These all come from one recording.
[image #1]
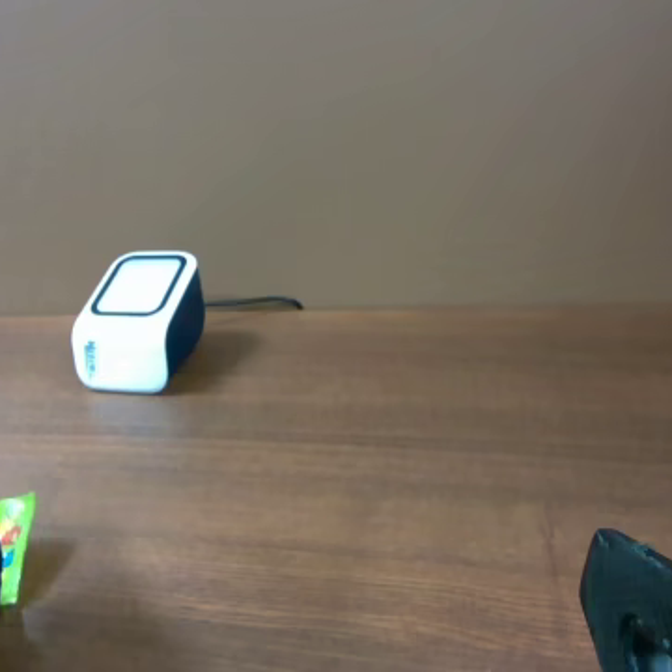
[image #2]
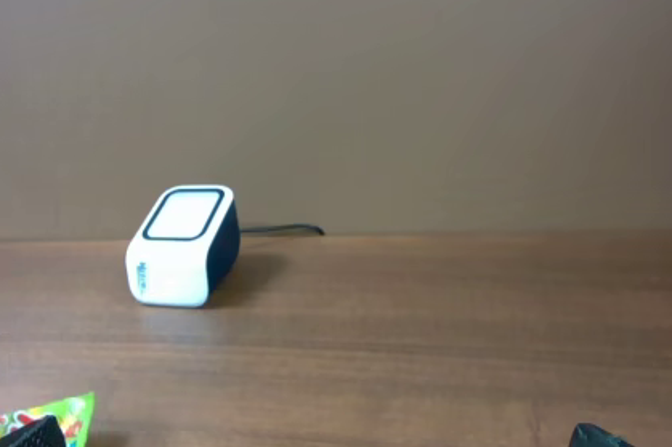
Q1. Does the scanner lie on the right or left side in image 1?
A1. left

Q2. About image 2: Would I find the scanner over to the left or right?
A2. left

